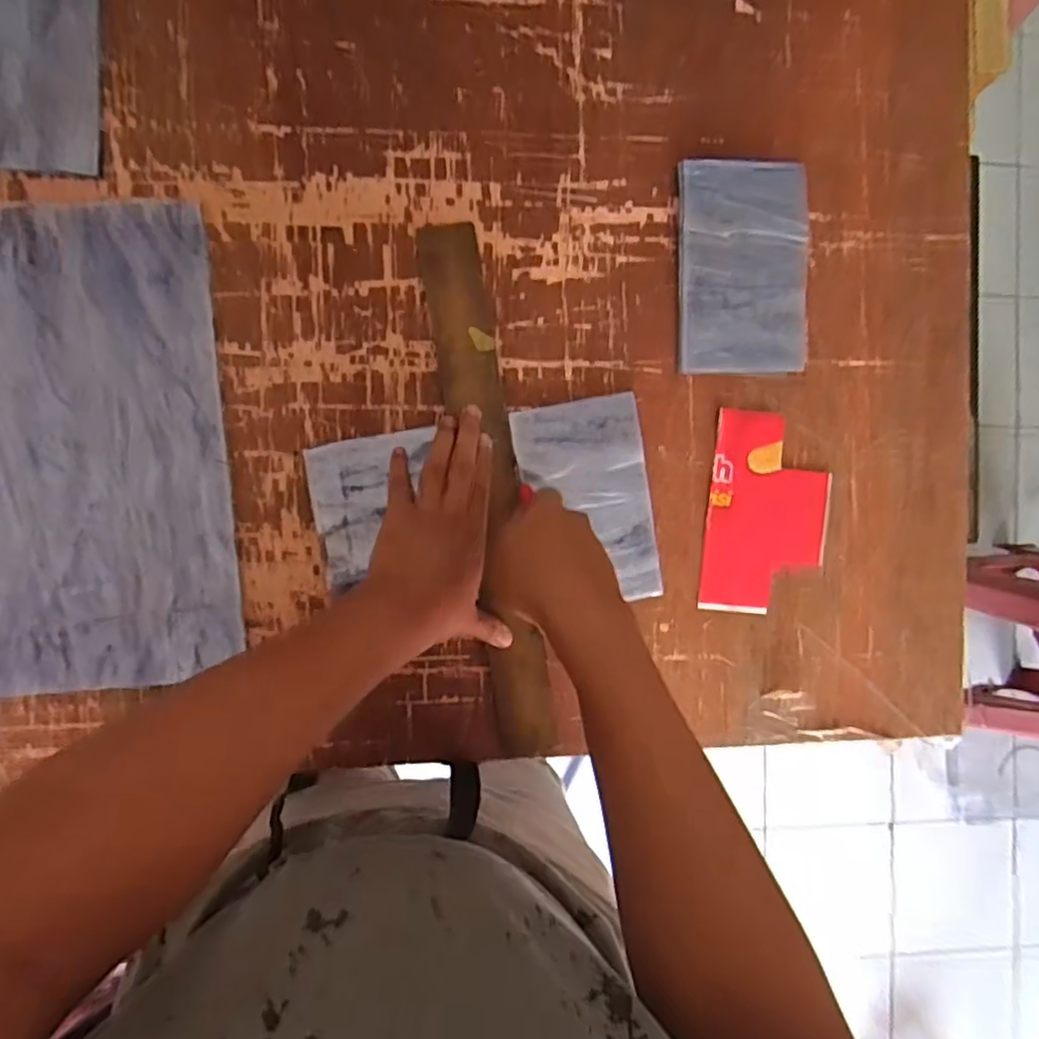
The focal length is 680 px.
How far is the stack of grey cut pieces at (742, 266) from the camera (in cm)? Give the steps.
Edges: (744, 160), (745, 375)
Real size ~ 17.8 cm
Size in the image = sqrt((745 - 744)**2 + (375 - 160)**2) = 215 px
Distance = focal length * real size / size in the image = 680 * 17.8 / 215 = 56.3 cm
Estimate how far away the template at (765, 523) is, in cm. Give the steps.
Edges: (777, 414), (756, 614)
Real size ~ 17.2 cm
Size in the image = sqrt((777 - 756)**2 + (614 - 414)**2) = 201 px
Distance = focal length * real size / size in the image = 680 * 17.2 / 201 = 58.2 cm
